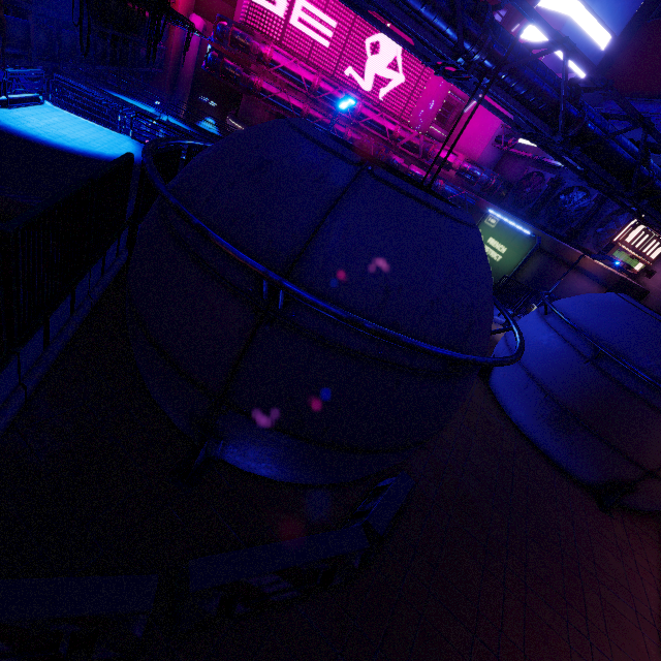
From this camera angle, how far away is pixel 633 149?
14258 millimetres

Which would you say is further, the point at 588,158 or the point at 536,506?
the point at 588,158

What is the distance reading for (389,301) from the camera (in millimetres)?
4281

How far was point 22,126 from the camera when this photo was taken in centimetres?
1148

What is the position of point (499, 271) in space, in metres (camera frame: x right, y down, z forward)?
(14.84, -5.22, 29.05)

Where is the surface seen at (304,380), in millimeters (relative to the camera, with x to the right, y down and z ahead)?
(-343, 653, 4309)

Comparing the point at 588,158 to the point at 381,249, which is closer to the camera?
the point at 381,249

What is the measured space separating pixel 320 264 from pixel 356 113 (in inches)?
1506

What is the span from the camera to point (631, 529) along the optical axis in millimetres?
9750

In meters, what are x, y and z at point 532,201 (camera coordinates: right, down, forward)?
(19.19, -12.22, 31.41)

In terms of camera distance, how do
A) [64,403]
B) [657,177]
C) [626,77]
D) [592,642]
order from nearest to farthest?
[64,403], [592,642], [657,177], [626,77]

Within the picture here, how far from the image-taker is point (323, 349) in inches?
166

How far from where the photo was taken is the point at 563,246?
24.7 meters

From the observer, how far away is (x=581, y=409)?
9828 millimetres

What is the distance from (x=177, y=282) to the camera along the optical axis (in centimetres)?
452

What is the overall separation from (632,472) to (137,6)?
44.3m

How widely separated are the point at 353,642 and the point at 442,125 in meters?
47.9

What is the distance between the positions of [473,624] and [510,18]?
50.8 meters

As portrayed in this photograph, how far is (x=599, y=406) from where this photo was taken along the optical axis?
9.57 m

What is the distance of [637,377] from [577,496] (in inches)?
153

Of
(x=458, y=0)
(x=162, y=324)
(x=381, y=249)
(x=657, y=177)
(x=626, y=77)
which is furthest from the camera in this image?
(x=626, y=77)

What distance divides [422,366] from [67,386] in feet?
19.2

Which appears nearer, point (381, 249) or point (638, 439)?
point (381, 249)
